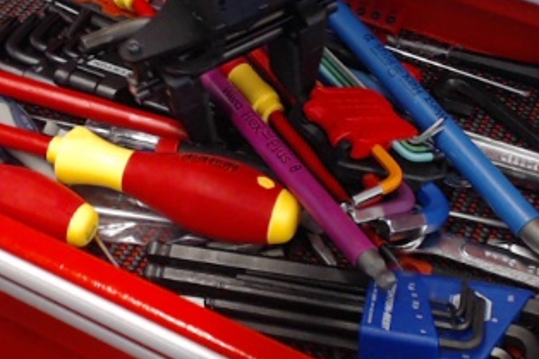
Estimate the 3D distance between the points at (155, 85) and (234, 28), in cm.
4.2
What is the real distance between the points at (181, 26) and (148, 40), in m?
0.015
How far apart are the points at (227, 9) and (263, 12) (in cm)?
1.9
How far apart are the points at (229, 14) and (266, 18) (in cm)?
3.6
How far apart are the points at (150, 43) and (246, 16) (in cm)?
4.1
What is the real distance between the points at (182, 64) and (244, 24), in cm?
3.3
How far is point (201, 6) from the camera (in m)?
0.424
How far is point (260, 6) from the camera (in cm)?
42.8
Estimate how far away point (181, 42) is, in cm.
42.4
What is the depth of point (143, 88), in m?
0.436
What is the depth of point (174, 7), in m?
0.437
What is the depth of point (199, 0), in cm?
42.3
